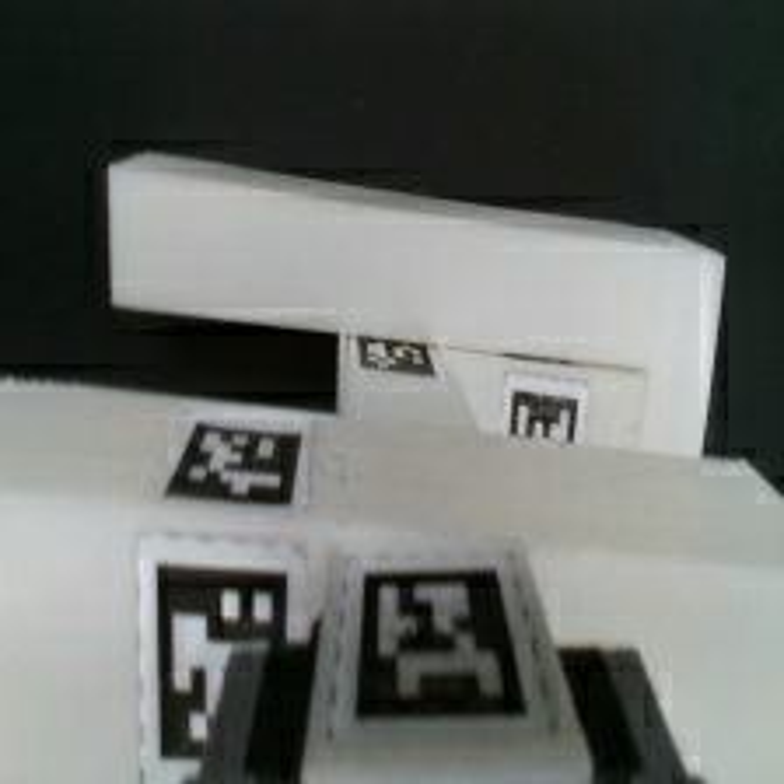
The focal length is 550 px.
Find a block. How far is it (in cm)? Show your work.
Pixel: (190, 239)
Endpoints: (114, 257), (712, 349)
Apparent size = sqrt((712 - 114)^2 + (349 - 257)^2) = 605 px
Actual size ≈ 16.9 cm
Distance = focal length * actual size / apparent size = 550 * 16.9 / 605 = 15.4 cm
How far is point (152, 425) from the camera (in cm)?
10.2
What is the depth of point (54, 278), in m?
0.171
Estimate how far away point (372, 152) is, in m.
0.173
